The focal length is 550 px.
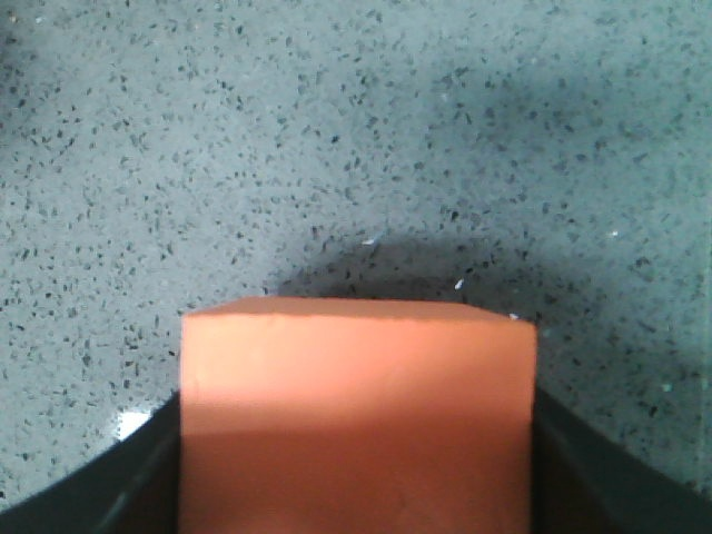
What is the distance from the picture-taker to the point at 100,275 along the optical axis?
16.7cm

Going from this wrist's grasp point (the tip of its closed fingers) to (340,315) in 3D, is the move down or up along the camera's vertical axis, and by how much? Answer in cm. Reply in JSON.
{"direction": "up", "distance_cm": 2.2}

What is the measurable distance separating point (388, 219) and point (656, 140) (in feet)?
0.26

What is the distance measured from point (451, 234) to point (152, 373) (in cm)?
9.7

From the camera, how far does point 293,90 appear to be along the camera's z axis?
169 mm

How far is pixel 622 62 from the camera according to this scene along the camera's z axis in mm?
162

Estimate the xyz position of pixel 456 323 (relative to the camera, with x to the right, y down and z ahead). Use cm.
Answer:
(1.7, 1.1, 8.7)

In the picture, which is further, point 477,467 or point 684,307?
point 684,307

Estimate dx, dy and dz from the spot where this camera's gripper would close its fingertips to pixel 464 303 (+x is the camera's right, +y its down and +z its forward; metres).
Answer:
(0.029, -0.018, 0.042)

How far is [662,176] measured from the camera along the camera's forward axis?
15.8 cm

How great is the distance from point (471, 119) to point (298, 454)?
114 mm

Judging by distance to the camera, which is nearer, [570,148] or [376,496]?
[376,496]

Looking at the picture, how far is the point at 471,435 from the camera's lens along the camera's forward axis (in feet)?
0.28

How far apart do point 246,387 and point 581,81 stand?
0.13 m

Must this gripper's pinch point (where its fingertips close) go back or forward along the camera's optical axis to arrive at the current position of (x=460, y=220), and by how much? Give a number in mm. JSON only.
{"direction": "forward", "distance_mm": 44}

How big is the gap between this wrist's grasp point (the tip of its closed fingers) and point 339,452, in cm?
3.1

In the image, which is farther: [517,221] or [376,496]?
[517,221]

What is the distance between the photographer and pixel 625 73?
161 millimetres

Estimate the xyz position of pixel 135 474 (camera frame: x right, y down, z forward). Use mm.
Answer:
(-28, 29, 72)

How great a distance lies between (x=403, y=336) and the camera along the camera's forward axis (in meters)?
0.09

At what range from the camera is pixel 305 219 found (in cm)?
16.4

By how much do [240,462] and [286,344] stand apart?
1.9 cm

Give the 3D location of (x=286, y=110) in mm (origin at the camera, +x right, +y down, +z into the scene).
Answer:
(-20, -44, 168)

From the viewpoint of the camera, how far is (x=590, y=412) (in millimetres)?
153

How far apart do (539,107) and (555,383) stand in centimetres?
8.0
